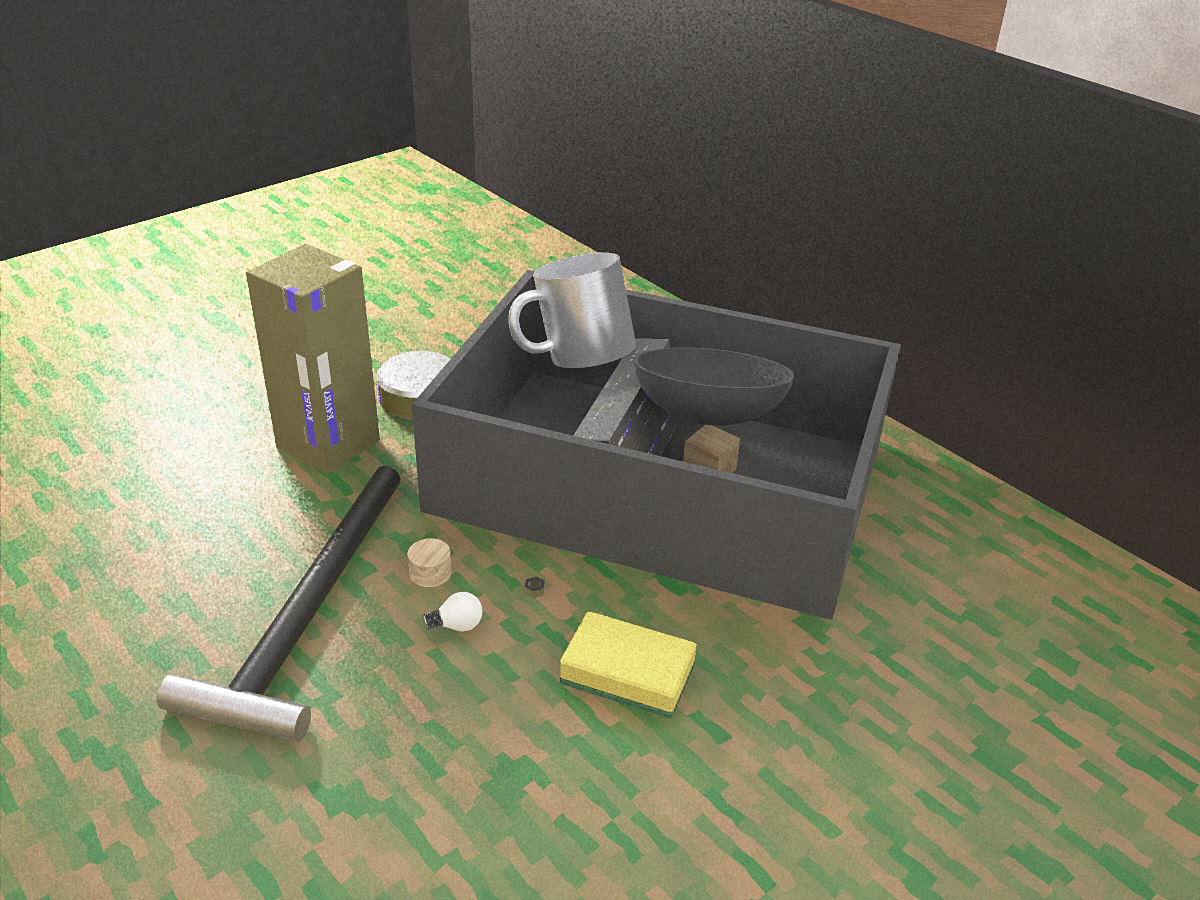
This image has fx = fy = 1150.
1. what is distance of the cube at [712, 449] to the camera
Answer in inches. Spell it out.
Forty-two inches
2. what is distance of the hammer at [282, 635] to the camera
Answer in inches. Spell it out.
Thirty-five inches
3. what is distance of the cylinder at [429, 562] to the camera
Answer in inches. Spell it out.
Thirty-eight inches
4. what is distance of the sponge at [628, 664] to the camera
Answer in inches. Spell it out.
Thirty-five inches
